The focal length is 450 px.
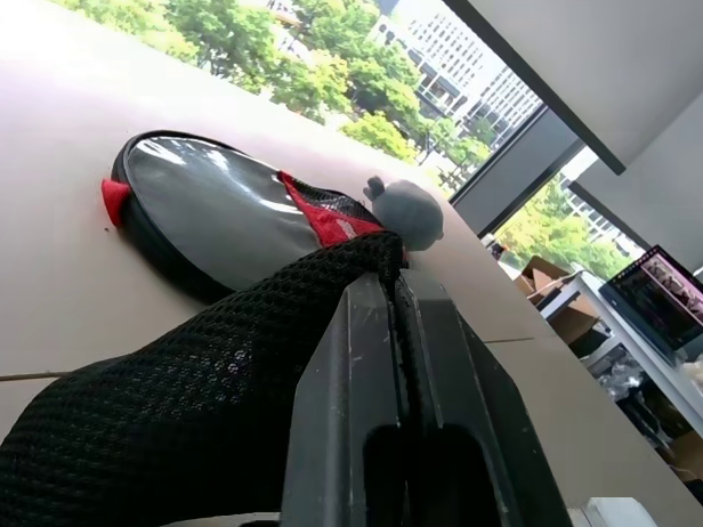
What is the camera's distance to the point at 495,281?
2.265 ft

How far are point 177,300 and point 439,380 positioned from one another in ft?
0.708

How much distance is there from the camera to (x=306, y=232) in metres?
0.371

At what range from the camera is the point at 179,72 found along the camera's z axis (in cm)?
47.3

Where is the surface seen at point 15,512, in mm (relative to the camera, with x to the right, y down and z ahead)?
(-78, 58, 103)

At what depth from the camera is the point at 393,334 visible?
0.241ft

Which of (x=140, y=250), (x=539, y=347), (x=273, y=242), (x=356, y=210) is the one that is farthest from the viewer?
(x=539, y=347)

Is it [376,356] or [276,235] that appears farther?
[276,235]

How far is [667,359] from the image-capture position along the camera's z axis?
0.987 metres

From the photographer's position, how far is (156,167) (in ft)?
0.981

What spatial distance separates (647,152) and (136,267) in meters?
1.223

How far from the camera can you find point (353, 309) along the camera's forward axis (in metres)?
0.077

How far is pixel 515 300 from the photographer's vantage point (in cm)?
67.9

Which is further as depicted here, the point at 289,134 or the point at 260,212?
the point at 289,134

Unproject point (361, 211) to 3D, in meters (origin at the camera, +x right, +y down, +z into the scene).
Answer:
(0.009, -0.052, 0.452)

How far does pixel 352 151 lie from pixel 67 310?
525 millimetres

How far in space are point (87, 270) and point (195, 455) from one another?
16.6 centimetres

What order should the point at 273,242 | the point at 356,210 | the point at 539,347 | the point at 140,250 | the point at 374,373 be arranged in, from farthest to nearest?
1. the point at 539,347
2. the point at 356,210
3. the point at 273,242
4. the point at 140,250
5. the point at 374,373

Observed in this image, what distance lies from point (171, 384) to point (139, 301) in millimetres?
147

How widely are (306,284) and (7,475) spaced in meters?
0.089

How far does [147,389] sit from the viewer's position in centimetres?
10.5

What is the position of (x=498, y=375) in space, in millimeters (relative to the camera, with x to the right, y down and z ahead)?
(22, 17, 68)

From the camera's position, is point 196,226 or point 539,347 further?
point 539,347
